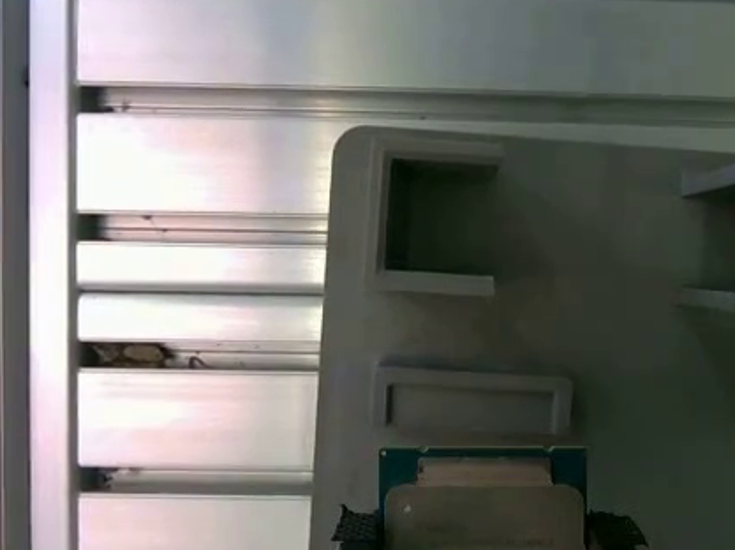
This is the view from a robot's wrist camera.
**distance from the grey holder near (672, 395) to the spot at (349, 59)?
(A) 44.6 centimetres
(B) 8.3 centimetres
(C) 14.5 centimetres
(D) 25.5 centimetres**
(C)

**Give me the depth of the grey holder near (672, 395).
(A) 137.4 centimetres
(B) 20.9 centimetres
(C) 73.3 centimetres
(D) 39.1 centimetres**
(B)

**depth of the spot at (238, 22)
(A) 22.1 centimetres
(B) 42.1 centimetres**
(A)

**what is distance of the spot at (32, 180) to the camera
(A) 22.8 centimetres
(B) 33.1 centimetres
(C) 15.7 centimetres
(D) 10.8 centimetres**
(A)

